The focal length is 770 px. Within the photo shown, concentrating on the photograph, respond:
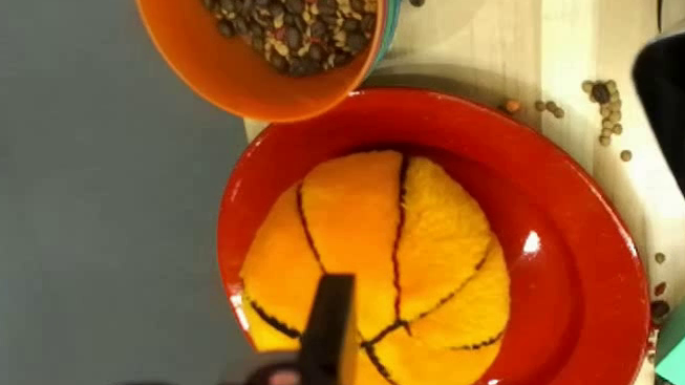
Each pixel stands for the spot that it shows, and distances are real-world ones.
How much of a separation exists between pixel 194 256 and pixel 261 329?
160.8 centimetres

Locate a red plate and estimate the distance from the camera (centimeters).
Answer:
(575,304), 41.9 centimeters

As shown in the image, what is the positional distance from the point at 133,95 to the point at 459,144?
1.52m

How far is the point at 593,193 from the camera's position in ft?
1.23

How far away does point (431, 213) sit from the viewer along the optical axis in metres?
0.36

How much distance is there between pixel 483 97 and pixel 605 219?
0.09m

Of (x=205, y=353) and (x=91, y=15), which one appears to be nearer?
(x=91, y=15)

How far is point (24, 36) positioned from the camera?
184.5 cm

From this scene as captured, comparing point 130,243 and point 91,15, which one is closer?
point 91,15

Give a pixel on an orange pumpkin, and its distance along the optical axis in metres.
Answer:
(428,241), 0.356 metres

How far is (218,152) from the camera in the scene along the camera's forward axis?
1.78m

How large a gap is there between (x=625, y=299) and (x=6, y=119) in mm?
1875

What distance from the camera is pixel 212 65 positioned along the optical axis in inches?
15.39

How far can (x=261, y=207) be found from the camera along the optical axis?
456 mm

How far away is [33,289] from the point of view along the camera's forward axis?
2.26 m

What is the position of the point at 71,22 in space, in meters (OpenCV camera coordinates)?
(-0.584, -0.370, 1.777)

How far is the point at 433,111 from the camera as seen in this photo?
1.275 feet

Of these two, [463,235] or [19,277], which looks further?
[19,277]

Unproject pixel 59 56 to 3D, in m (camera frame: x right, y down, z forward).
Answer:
(-0.631, -0.306, 1.834)
